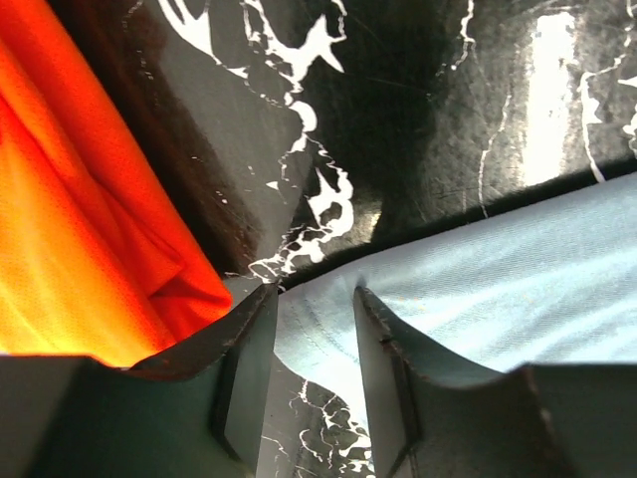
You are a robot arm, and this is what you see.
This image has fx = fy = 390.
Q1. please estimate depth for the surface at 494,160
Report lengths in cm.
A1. Approximately 11.5 cm

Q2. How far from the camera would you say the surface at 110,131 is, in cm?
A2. Approximately 12.6 cm

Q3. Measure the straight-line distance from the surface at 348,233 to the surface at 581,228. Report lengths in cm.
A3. Approximately 7.4 cm

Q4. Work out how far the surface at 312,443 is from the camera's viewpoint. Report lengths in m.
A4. Approximately 0.248 m

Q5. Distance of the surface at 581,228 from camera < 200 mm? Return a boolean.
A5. True

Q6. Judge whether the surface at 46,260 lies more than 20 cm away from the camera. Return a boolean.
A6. False

